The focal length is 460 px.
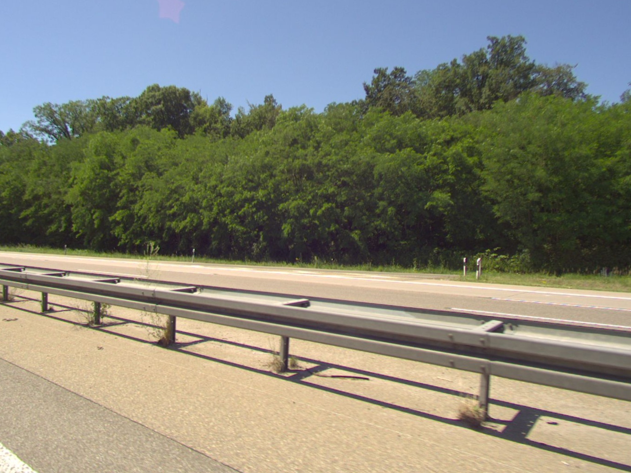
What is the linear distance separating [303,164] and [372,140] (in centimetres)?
663

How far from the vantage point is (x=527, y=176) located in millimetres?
34932

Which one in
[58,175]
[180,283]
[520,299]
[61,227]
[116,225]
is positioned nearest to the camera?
[520,299]

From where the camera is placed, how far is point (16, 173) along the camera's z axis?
61138mm

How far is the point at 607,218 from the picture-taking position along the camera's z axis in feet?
113

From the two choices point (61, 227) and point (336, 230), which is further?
point (61, 227)

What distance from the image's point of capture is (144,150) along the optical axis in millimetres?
48913

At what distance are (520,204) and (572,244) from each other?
171 inches

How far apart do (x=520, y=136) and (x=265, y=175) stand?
20.3 meters

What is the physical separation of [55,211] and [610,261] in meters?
60.6

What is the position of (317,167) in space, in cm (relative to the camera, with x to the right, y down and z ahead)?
(6, -596, 4092)

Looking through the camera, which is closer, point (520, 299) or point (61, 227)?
point (520, 299)

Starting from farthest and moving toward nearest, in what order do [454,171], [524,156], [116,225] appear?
[116,225], [524,156], [454,171]

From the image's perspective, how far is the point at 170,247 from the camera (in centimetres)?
4880

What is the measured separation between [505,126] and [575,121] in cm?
434

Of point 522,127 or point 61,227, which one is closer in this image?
point 522,127

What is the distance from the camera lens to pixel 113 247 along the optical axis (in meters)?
56.7

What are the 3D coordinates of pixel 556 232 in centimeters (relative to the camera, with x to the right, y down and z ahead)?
(1721, -30, 3527)

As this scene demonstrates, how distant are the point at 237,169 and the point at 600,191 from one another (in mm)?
27827

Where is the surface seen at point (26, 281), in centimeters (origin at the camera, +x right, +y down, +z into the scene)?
(-532, 81, 800)

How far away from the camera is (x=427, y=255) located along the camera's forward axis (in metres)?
38.6

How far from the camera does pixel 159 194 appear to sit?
149 ft

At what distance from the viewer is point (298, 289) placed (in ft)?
49.4
